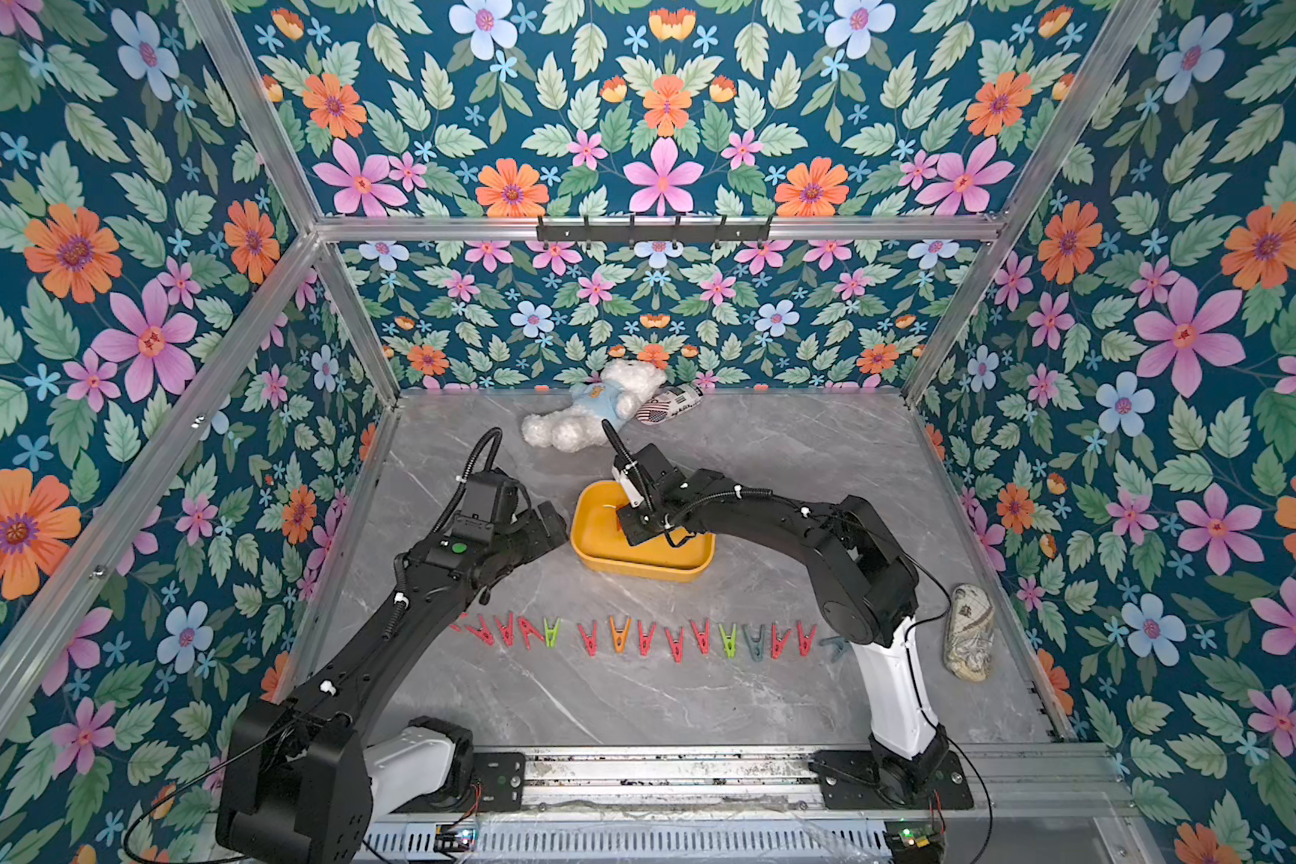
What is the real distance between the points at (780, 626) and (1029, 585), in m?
0.435
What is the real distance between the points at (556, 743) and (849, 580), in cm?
50.6
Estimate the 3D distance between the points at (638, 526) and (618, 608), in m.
0.152
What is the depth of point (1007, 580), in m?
0.983
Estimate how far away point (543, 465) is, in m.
1.100
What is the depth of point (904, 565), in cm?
56.9
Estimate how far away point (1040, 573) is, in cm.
90.6
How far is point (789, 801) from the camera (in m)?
0.738
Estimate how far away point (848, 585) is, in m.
0.537
